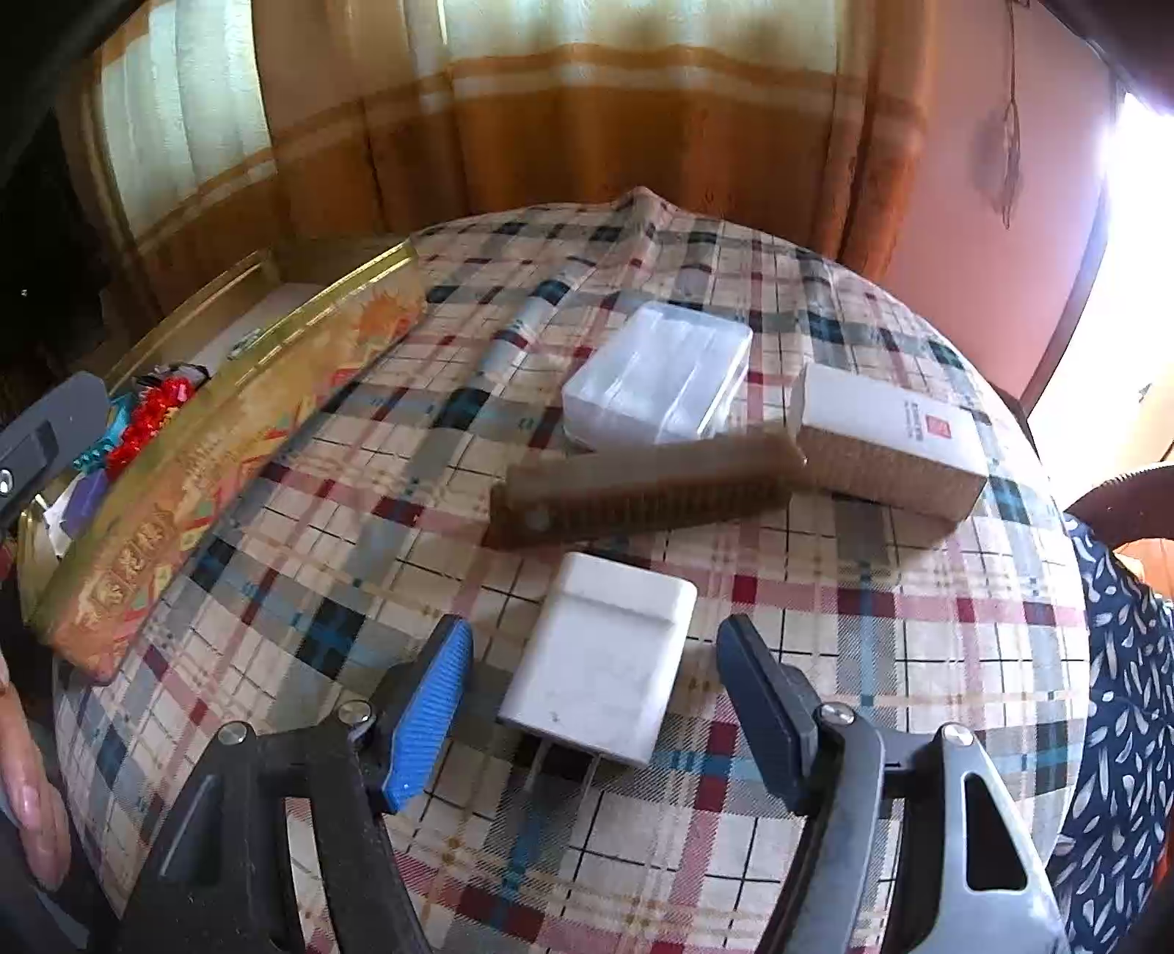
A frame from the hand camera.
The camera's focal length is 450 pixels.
I need to know whether the white charger is too wide for fingers that open to 1 inch. Is it?
[A] No
[B] Yes
B
To be horizontally centred in the wrist-camera photo, does the white carton located at (891, 439) need to move right or left?
[A] left
[B] right
A
In terms of the image's left and right, which way does the white carton located at (891, 439) go to reach the brown comb?
[A] left
[B] right
A
Is the white carton located at (891, 439) to the left or right of the white charger in the image?
[A] left
[B] right
B
The direction from the white charger to the white carton located at (891, 439) in the image: down or up?
[A] up
[B] down
A
To get to the white charger, what vertical direction in the photo does the brown comb need to move in?
[A] up
[B] down
B
